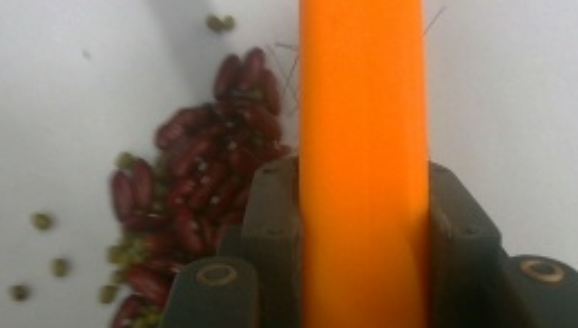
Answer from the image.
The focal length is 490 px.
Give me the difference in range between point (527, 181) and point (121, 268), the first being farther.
41 millimetres
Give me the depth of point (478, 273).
74 millimetres
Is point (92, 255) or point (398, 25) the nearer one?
point (398, 25)
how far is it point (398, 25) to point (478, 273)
42 millimetres
